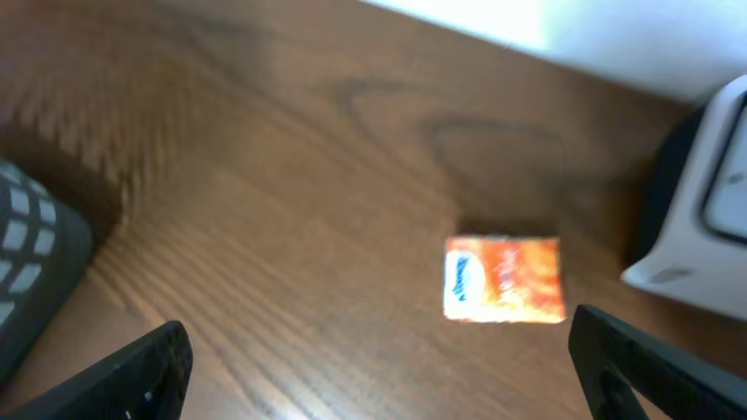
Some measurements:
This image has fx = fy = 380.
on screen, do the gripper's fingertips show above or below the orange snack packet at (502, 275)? below
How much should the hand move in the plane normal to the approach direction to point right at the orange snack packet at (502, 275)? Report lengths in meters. right by 0.087 and down by 0.074
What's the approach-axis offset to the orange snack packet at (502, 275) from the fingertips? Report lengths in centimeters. 13.9
